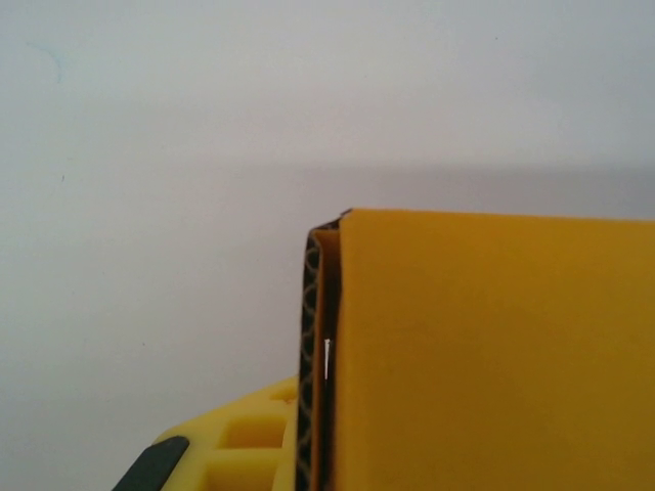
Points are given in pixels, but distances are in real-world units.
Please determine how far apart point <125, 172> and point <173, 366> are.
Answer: 126 mm
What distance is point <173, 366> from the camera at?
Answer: 194 mm
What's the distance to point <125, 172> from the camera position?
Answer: 245 mm
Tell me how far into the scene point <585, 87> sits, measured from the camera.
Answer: 292 mm
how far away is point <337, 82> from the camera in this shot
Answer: 286 mm
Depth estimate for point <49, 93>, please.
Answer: 273 mm
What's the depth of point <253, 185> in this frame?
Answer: 244 mm
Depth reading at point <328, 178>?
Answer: 248 mm
